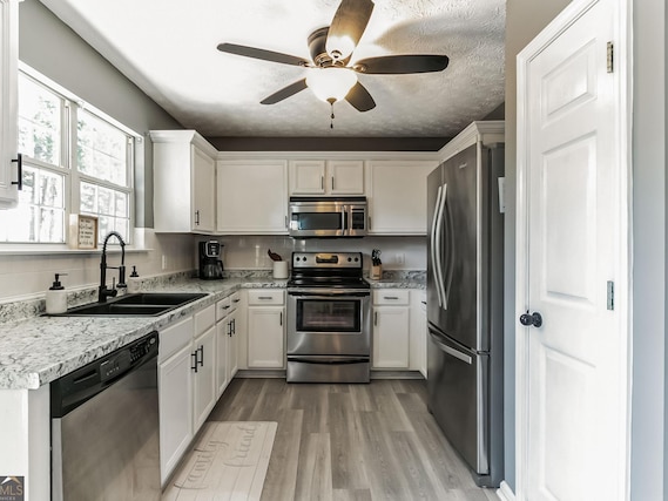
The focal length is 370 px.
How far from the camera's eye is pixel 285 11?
1.91 metres

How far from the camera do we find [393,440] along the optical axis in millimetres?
2387

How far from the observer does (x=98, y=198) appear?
2.40 m

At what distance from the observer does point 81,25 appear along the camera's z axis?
1965 millimetres

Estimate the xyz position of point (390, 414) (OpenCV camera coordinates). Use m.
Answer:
(0.42, 1.23, 2.77)

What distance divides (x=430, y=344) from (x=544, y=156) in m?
1.61

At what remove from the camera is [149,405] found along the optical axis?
1509 mm

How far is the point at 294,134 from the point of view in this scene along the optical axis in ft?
13.1

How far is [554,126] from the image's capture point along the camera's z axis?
56.1 inches

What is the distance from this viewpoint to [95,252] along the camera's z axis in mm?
2232

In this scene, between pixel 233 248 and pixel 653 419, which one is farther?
pixel 233 248

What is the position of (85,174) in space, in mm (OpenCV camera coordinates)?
(-1532, -469, 2224)

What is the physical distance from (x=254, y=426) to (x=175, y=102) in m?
2.64

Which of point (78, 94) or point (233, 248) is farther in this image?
point (233, 248)

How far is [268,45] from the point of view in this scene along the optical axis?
223 centimetres

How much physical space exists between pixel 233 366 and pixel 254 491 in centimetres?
144

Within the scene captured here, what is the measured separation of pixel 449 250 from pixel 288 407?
1.72m

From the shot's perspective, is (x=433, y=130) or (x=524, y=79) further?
(x=433, y=130)

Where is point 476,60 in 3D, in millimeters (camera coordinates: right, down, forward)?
(935, -1255, 2452)

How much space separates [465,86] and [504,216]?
4.59 ft

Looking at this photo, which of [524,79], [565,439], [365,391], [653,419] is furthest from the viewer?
[365,391]

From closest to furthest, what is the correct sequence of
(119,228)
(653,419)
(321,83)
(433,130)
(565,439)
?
(653,419) < (565,439) < (321,83) < (119,228) < (433,130)

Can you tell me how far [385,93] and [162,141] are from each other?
1875 millimetres
